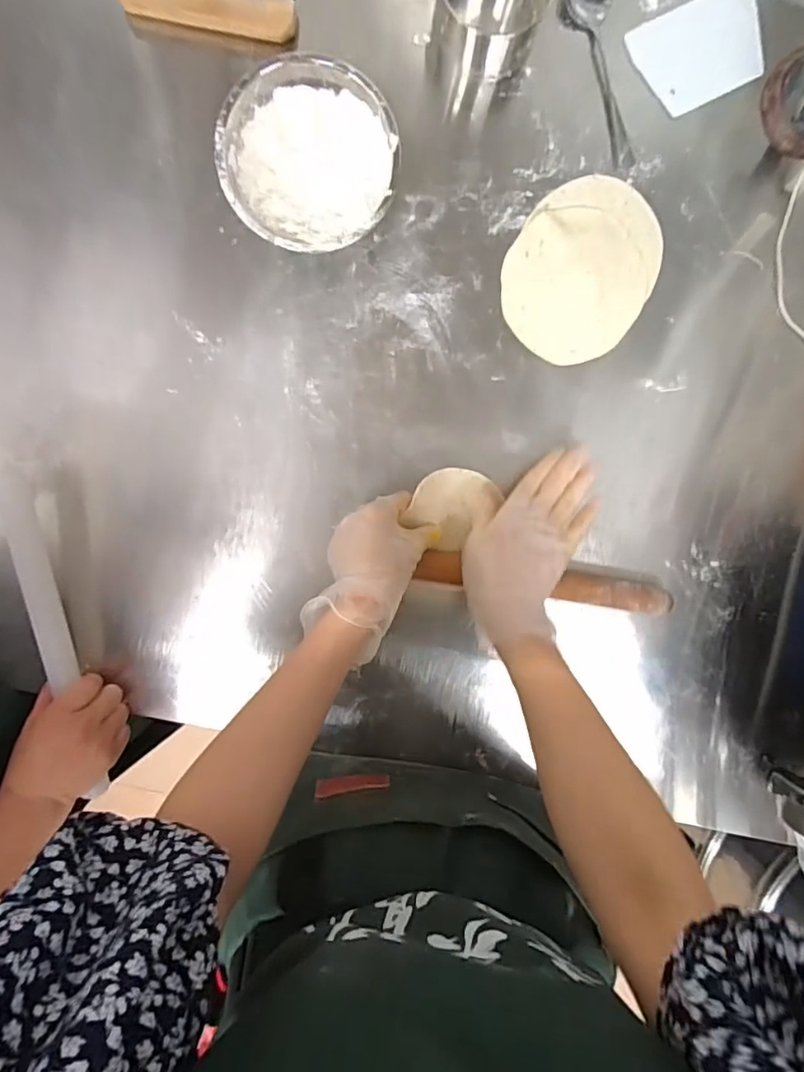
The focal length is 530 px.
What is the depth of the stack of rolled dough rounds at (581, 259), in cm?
50.3
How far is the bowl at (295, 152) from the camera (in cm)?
46.4
